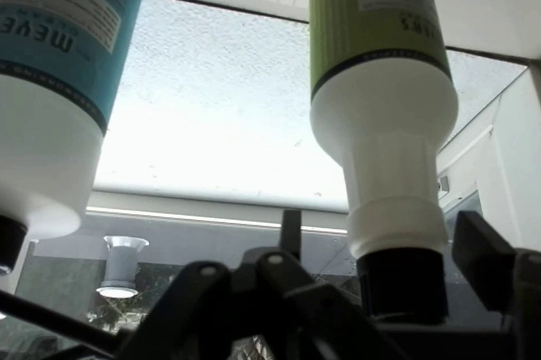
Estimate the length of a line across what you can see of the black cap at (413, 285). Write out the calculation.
Actual size: about 3.0 cm
Opposite edges: (360, 291), (445, 283)
Apparent size = sqrt((445 - 360)^2 + (291 - 283)^2) = 85 px
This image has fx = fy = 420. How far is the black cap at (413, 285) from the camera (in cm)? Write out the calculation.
Distance from the camera = focal length * actual size / apparent size = 420 * 3.0 / 85 = 14.8 cm
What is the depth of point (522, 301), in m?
0.10
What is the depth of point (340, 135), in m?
0.18
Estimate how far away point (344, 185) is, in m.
0.52
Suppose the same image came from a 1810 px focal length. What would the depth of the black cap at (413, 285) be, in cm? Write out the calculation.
Distance from the camera = focal length * actual size / apparent size = 1810 * 3.0 / 85 = 63.9 cm
